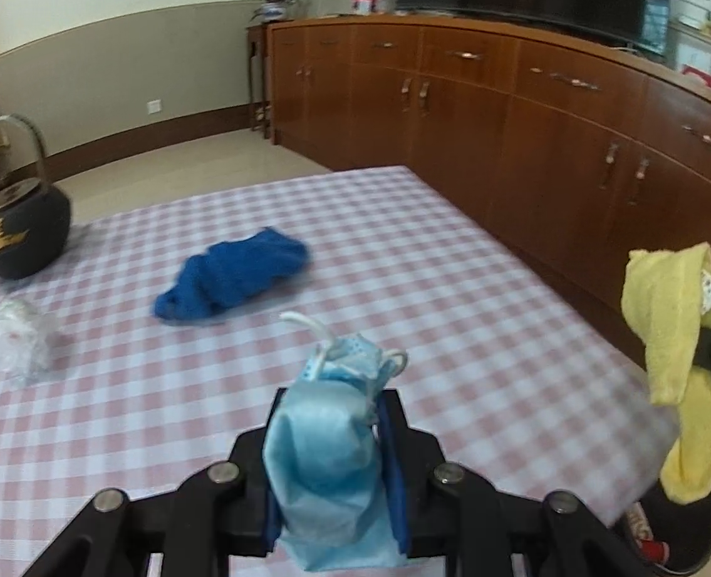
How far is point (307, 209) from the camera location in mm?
451

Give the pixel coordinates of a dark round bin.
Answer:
(685,529)

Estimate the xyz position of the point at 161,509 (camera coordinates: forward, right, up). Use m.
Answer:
(0.065, -0.041, -0.047)

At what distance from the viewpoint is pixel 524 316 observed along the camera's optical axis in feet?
1.008

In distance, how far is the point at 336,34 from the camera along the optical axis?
1401 mm

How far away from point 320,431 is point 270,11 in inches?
104.03

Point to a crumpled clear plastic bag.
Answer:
(16,340)

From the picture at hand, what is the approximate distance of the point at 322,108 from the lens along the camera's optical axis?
1.693 meters

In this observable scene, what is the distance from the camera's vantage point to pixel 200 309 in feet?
0.901

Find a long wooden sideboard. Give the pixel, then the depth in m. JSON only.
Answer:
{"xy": [564, 127], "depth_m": 0.846}

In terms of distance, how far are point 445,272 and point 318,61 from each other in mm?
1631

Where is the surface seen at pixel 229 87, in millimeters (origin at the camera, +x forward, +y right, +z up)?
(2291, -849, 1401)

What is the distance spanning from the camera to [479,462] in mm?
200

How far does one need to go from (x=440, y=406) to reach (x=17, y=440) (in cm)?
30.3

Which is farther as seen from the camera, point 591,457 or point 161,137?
point 161,137

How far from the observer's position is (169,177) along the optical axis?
5.881 feet

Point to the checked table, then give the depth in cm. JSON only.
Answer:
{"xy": [471, 315], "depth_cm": 30.6}

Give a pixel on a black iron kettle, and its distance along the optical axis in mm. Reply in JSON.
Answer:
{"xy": [16, 227], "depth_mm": 285}

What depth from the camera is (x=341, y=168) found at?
1.757 meters

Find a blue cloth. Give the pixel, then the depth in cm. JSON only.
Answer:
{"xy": [233, 275], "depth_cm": 28.0}

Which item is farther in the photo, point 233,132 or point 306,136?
point 233,132

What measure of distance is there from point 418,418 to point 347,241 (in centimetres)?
21.5

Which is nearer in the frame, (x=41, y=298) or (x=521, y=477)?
(x=521, y=477)
